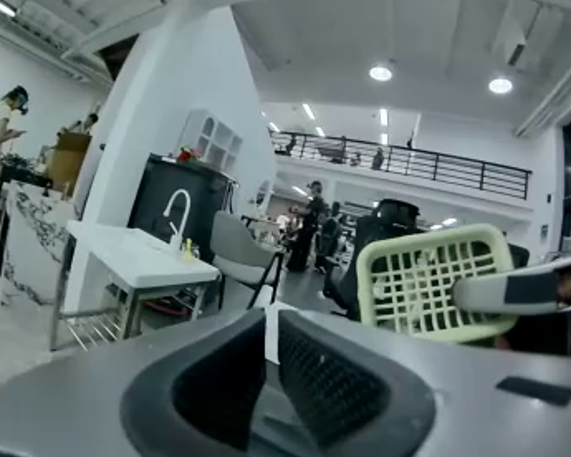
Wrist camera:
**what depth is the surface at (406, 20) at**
4.081 metres

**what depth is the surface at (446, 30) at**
3.941 metres

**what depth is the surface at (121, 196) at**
1.502 metres

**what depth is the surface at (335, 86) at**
6.495 metres

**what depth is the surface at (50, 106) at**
2.792 metres

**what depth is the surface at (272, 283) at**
1.655 metres

